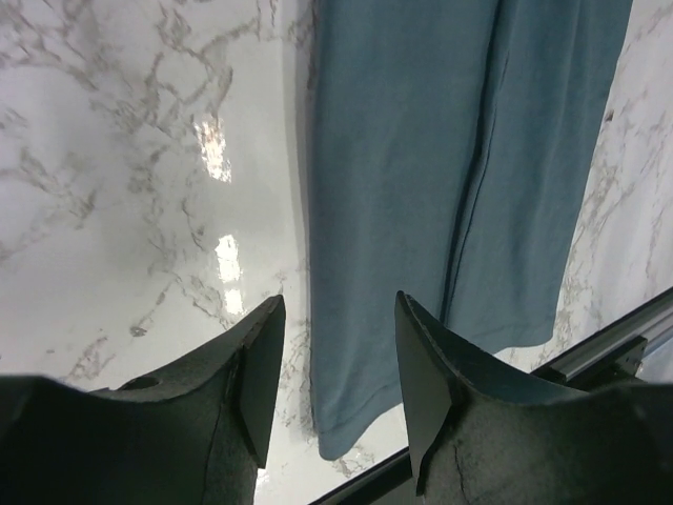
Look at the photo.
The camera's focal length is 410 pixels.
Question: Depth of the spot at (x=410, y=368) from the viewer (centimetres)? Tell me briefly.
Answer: Seen from the camera, the spot at (x=410, y=368) lies at a depth of 11.3 centimeters.

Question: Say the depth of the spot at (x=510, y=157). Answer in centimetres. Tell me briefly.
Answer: From where the picture was taken, the spot at (x=510, y=157) is about 25.4 centimeters away.

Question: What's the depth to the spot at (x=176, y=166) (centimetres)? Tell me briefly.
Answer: The spot at (x=176, y=166) is at a depth of 15.2 centimeters.

